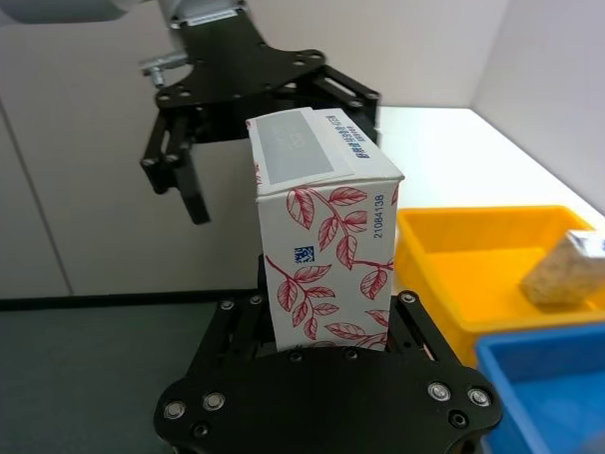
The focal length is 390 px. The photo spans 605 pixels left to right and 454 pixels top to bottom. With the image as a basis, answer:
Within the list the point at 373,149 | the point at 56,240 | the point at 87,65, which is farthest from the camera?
the point at 56,240

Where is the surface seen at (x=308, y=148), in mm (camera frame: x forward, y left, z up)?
(118, -2, 24)

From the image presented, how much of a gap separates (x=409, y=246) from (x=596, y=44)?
1.650ft

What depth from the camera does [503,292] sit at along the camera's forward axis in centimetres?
47.1

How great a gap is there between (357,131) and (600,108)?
0.70m

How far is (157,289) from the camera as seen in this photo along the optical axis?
1191 mm

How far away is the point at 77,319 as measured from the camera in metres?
1.17

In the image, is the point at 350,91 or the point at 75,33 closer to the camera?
the point at 350,91

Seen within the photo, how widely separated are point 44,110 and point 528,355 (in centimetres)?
93.6

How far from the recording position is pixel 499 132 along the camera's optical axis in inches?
34.09

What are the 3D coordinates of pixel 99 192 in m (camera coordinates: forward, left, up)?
(0.945, 0.493, 0.084)

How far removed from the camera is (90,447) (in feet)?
2.95

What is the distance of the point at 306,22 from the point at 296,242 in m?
0.84

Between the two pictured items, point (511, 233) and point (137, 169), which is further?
point (137, 169)

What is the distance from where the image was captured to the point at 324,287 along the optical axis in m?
0.12

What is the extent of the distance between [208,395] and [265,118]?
9.3 centimetres

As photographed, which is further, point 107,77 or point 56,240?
point 56,240

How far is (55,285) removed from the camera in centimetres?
113.4

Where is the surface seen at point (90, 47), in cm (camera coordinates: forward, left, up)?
(73.6, 40.5, 34.2)

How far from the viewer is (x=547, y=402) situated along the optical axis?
36.8 cm

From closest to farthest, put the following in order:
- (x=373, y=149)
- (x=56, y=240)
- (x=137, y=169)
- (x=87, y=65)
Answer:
(x=373, y=149) → (x=87, y=65) → (x=137, y=169) → (x=56, y=240)

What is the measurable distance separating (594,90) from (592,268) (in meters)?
0.41

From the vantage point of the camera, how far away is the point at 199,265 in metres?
1.14
